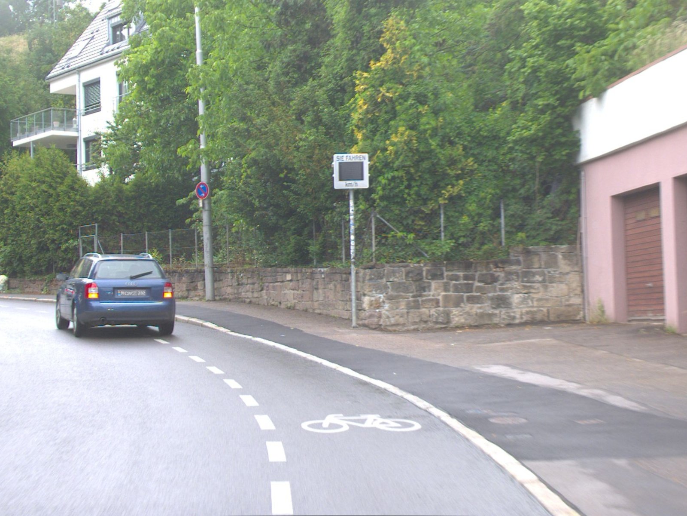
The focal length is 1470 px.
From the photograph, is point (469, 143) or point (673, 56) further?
point (469, 143)

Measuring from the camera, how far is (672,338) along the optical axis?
20.8 m

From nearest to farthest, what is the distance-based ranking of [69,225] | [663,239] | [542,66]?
[663,239]
[542,66]
[69,225]

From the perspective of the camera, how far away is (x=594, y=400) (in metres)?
13.8

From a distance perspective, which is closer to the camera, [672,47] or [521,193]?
[672,47]

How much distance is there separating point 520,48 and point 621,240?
5403 millimetres

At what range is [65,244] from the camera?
47.0 meters

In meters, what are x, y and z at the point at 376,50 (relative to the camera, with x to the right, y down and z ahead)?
(0.64, -4.00, 28.48)

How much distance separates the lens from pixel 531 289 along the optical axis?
26406 mm

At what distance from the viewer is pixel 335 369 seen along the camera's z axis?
18.7 metres

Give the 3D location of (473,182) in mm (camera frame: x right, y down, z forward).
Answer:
(2389, -1370, 26988)

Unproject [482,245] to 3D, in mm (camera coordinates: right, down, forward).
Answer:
(2557, -229, 27091)

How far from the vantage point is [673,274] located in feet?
75.3

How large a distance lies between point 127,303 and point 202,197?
56.5 feet

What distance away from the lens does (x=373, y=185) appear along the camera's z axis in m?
26.6

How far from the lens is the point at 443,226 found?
27.3 metres

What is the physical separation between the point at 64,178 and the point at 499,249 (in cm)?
2383

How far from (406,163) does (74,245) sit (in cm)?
2222

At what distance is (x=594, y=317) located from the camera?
26.2 meters

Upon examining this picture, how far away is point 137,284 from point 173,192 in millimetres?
23134

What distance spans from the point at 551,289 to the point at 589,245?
3.42ft

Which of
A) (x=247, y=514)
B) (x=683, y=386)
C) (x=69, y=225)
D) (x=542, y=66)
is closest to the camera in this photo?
(x=247, y=514)

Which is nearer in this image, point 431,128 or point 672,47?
point 672,47
